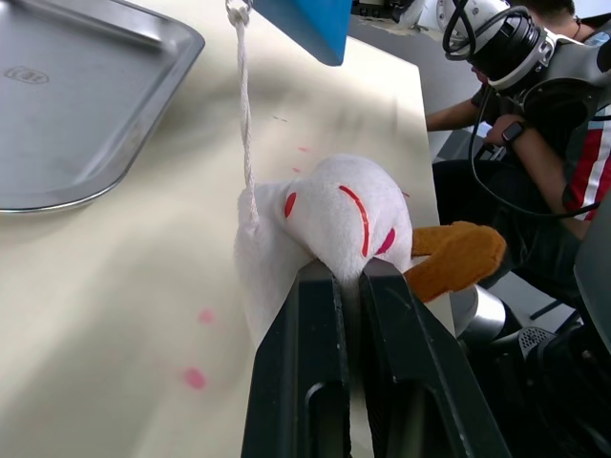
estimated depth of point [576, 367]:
0.28 m
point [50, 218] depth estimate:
0.19 m
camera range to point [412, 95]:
0.54 m
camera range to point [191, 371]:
0.16 m
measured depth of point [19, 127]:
0.23 m
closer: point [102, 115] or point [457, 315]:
point [102, 115]
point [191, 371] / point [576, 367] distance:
0.28 m
